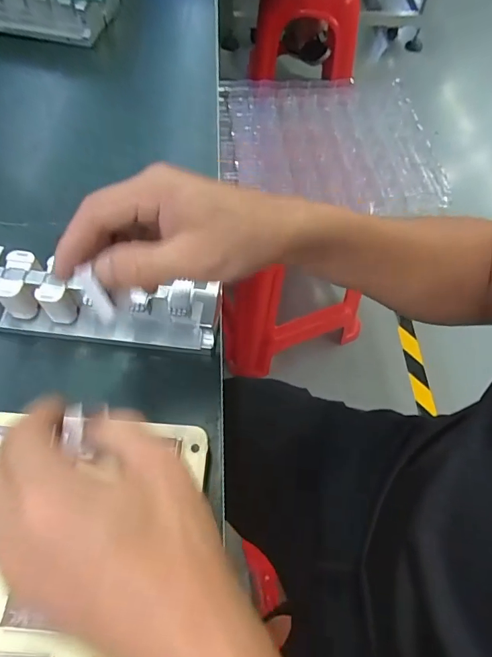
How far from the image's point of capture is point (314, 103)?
87.7cm

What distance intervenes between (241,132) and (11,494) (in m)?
0.76

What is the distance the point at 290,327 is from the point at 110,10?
2.204ft

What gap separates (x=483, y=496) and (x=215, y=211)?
0.24 metres

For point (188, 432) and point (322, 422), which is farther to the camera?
point (322, 422)

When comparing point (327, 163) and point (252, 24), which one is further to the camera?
point (252, 24)

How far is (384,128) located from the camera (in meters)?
0.85

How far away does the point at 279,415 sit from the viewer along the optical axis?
452 mm

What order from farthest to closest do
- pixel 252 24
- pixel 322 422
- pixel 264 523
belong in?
pixel 252 24 → pixel 264 523 → pixel 322 422

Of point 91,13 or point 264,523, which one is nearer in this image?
point 264,523

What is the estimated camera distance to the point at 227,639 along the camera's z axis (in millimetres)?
150

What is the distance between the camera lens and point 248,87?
2.776ft

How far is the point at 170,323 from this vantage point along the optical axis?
35.6cm

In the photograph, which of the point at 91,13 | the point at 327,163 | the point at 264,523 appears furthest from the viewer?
the point at 327,163

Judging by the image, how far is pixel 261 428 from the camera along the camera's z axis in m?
0.43

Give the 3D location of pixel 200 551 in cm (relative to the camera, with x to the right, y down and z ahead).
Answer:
(-1.8, 8.7, 16.0)

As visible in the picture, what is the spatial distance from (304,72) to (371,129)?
113.3 centimetres

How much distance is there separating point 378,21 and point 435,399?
5.842 ft

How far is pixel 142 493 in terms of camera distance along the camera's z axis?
0.17 m

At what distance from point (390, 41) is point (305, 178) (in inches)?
71.36

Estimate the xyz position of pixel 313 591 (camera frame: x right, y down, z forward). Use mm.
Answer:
(58, 228, 354)

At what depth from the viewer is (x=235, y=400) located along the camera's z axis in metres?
0.45

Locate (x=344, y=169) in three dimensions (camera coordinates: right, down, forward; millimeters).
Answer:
(178, -283, 752)
